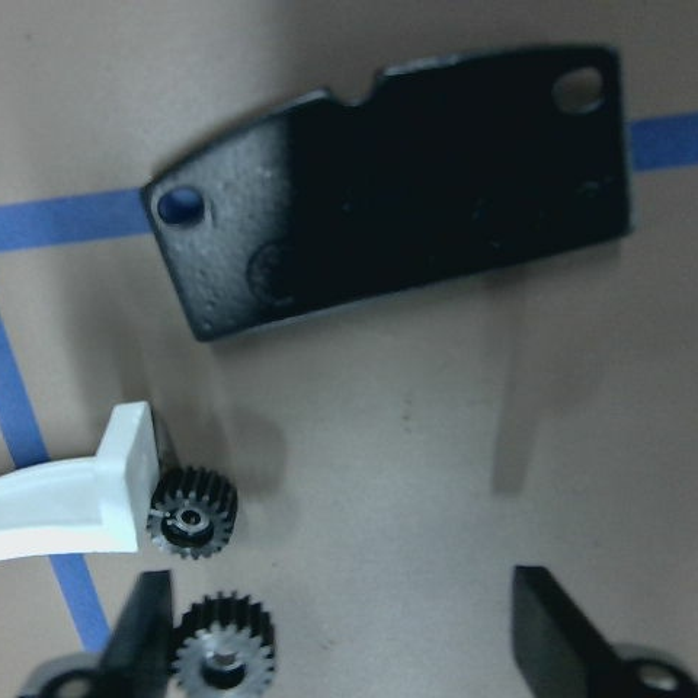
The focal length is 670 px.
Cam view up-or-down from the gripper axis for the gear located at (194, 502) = Up
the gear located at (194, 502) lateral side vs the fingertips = Left
